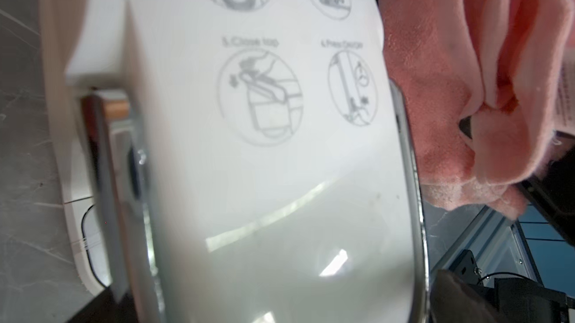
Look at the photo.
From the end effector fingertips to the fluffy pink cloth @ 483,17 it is 134 millimeters.
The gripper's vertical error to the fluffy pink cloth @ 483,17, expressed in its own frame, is 67 millimeters up.
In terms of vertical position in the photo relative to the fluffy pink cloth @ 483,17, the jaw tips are further down.
